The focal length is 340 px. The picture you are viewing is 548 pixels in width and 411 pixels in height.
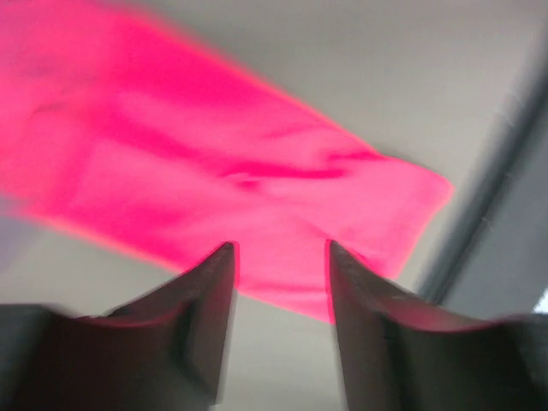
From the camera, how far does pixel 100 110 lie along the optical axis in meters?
0.300

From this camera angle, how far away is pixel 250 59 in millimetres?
305

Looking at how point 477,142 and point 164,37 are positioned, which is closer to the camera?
point 164,37

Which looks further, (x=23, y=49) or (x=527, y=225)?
(x=527, y=225)

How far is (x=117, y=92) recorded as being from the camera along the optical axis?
29.5 cm

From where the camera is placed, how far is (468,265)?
0.382 metres

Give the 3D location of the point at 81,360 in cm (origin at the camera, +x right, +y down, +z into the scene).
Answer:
(-2.5, 2.0, 4.3)

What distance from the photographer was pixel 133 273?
0.357 meters

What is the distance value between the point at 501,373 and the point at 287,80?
1.012 feet

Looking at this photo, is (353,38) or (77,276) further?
(77,276)

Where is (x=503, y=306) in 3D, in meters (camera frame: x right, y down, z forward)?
(0.271, 0.121, 0.397)

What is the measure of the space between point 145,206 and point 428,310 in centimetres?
30.4

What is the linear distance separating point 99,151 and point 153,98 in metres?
0.073

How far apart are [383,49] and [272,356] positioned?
0.356 m

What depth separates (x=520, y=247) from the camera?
37.6 cm

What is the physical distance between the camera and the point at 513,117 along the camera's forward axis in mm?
338

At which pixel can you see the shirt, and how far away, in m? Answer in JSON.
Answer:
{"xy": [215, 171], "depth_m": 0.328}

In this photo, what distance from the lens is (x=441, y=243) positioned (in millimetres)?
373
